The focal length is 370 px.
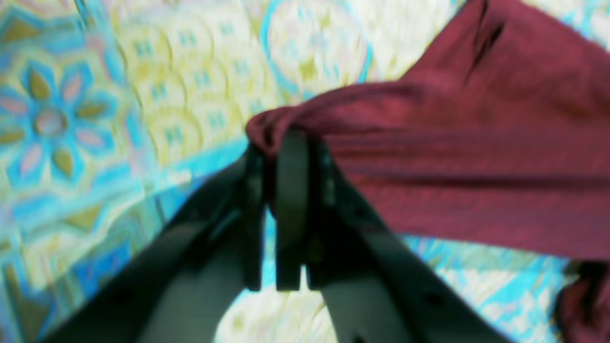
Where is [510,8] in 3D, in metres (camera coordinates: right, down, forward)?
(0.183, -0.146, 0.346)

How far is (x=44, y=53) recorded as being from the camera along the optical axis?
21.1cm

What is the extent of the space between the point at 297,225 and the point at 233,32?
0.657ft

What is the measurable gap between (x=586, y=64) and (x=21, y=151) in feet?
1.472

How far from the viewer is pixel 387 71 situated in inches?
11.78

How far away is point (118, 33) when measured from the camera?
0.229m

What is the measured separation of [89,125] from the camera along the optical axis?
8.32 inches

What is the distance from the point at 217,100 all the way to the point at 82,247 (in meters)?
0.118

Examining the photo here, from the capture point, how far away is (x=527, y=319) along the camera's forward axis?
299 mm

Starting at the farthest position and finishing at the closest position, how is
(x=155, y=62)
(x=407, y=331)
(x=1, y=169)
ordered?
(x=155, y=62), (x=1, y=169), (x=407, y=331)

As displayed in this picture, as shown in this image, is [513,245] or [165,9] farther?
[513,245]

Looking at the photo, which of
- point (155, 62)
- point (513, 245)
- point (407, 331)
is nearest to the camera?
point (407, 331)

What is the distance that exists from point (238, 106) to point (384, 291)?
20.0 cm

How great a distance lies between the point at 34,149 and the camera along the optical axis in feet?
0.651

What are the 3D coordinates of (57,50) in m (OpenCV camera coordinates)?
(-0.146, -0.071, 0.213)

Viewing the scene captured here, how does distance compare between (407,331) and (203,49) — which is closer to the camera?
(407,331)

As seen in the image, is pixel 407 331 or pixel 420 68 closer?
pixel 407 331

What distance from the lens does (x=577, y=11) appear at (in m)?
0.408

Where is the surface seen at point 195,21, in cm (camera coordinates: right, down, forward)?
(-7.4, -10.0, 24.9)

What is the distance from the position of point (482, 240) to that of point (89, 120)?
28.2 centimetres

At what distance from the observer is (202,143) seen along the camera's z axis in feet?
0.769

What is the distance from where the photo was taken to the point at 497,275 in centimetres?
29.6

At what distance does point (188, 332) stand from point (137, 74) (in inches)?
7.76
